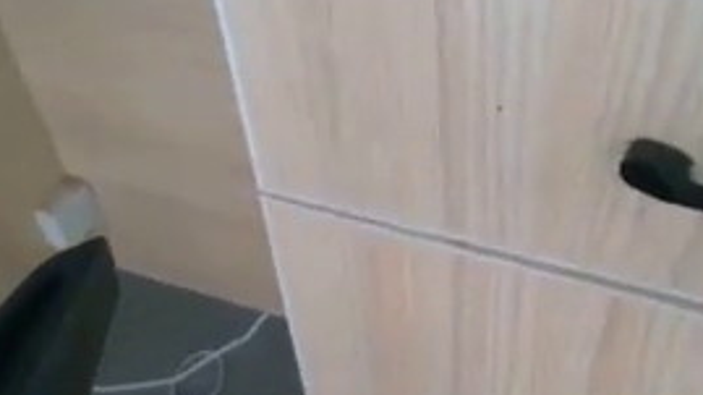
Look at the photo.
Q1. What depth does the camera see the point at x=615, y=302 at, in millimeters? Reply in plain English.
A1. The point at x=615, y=302 lies at roughly 348 mm from the camera.

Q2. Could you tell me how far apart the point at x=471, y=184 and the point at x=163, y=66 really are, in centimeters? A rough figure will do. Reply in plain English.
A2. The distance of the point at x=471, y=184 from the point at x=163, y=66 is about 89 cm.

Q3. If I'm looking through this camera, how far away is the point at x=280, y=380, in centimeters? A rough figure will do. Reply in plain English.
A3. The depth of the point at x=280, y=380 is 133 cm.

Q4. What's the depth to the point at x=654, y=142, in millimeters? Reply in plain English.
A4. From the lens, the point at x=654, y=142 is about 283 mm away.

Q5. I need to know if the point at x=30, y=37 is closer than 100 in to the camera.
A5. Yes

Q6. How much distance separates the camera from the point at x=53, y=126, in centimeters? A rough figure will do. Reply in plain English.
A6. Looking through the camera, the point at x=53, y=126 is about 135 cm away.

